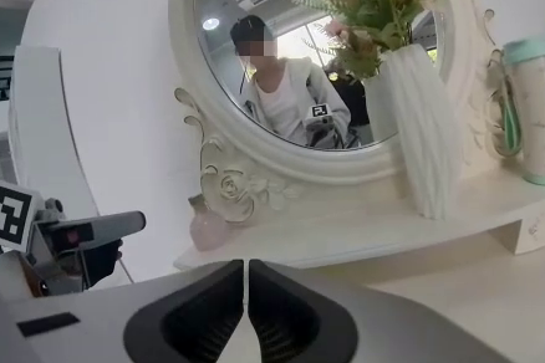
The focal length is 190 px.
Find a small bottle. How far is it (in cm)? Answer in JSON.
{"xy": [210, 230], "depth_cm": 34.9}
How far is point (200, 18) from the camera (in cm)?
32.1
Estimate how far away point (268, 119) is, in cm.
33.3
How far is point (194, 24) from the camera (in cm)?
31.7
